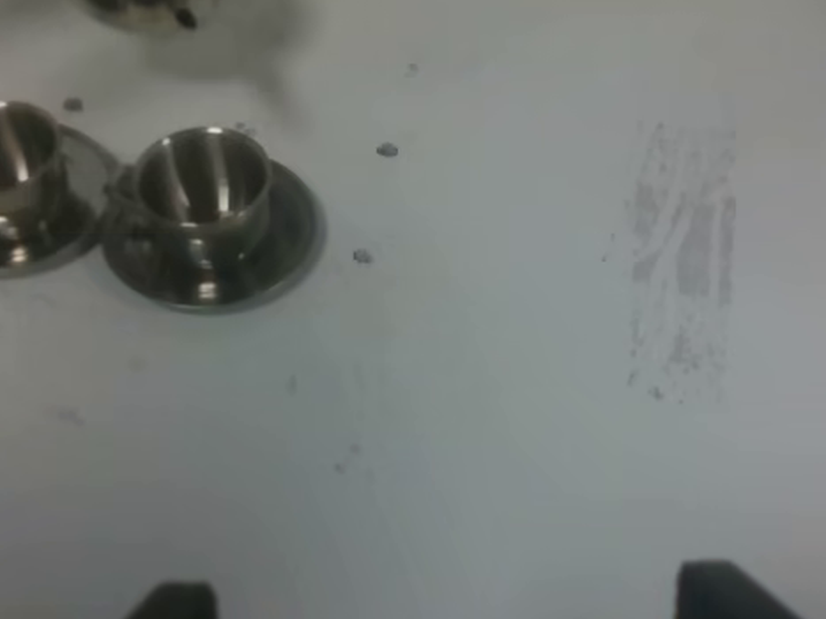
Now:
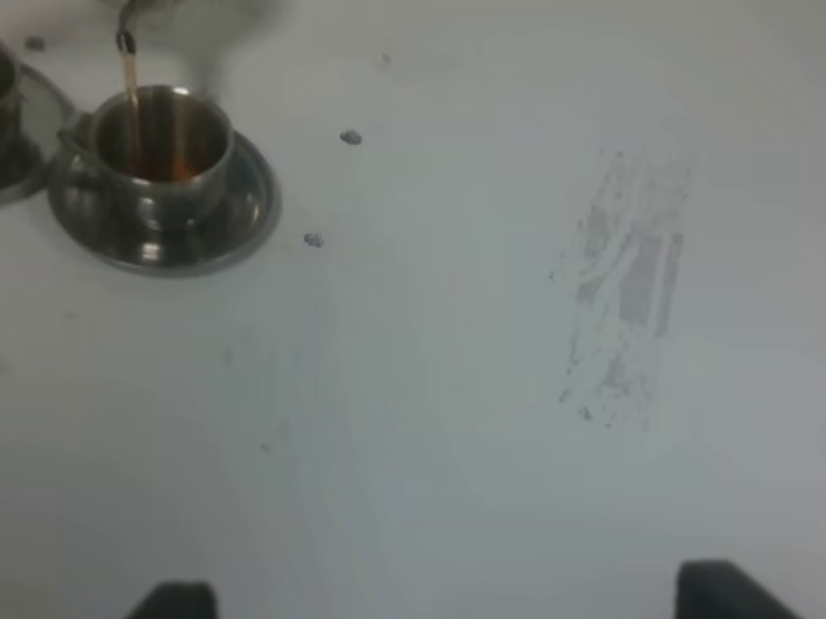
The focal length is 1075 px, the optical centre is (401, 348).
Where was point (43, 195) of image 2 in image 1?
[98, 250]
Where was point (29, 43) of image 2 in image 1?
[67, 105]
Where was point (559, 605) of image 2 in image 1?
[652, 591]
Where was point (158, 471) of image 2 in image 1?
[238, 504]
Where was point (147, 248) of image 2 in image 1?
[203, 288]
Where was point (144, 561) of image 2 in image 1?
[235, 594]
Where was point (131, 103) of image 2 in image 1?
[169, 149]
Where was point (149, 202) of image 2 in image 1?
[199, 243]
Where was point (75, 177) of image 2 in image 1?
[126, 229]
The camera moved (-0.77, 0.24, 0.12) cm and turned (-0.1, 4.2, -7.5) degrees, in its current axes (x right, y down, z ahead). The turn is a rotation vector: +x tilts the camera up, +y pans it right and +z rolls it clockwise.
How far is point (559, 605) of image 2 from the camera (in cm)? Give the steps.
In image 1: (652, 591)
Lens distortion: small
With the camera's turn undone = (652, 591) rotated by (0.1, -4.2, 7.5) degrees = (537, 611)
Disparity in x = 537 - 559 = -22 px
Pixels from centre = 537 - 401 = 136 px
Depth = (focal length · move right - pixels from centre · move ahead) / disparity = (1075 · (-0.77) - 136 · 0.12) / (-22) = (-827.75 - 16.32) / (-22) = -844.07 / (-22) = 38.4 cm
